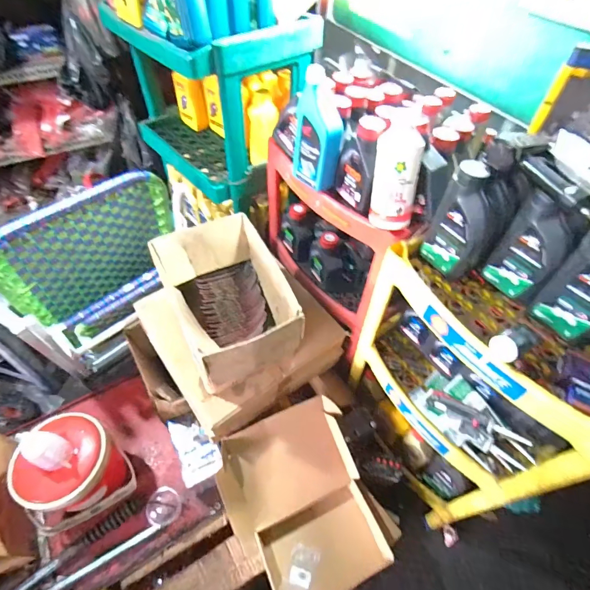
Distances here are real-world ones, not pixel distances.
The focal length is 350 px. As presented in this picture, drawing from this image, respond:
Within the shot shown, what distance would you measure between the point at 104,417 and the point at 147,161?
41.30 inches

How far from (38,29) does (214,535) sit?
1.849 metres

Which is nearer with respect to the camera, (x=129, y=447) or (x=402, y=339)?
(x=402, y=339)

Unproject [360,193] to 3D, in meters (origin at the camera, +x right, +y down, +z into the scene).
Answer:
(0.150, -0.234, 0.806)

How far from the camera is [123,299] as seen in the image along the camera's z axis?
42.15 inches

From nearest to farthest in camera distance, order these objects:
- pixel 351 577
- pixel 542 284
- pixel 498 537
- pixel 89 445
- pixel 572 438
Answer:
pixel 572 438 → pixel 542 284 → pixel 351 577 → pixel 89 445 → pixel 498 537

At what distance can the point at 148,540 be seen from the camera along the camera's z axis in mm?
1042

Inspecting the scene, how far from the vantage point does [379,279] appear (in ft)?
2.707

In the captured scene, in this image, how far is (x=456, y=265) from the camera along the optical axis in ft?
2.312

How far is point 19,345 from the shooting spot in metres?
1.271

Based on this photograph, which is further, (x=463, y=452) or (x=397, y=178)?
(x=463, y=452)

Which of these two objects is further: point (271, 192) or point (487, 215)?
point (271, 192)

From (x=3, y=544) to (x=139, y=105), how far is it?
150.7cm

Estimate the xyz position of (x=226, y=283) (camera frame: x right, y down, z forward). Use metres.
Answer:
(-0.203, -0.035, 1.038)

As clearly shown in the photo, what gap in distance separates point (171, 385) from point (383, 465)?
2.221 feet

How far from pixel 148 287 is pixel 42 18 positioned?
1094mm

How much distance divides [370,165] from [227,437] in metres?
0.783

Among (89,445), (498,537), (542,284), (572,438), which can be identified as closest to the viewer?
(572,438)

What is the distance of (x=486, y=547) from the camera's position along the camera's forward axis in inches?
47.37

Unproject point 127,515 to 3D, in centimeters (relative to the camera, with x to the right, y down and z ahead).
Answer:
(-51.3, 67.3, 107.2)

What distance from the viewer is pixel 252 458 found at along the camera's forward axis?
980 mm

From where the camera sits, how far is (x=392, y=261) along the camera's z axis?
2.426 ft

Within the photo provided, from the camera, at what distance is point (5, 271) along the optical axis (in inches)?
33.44
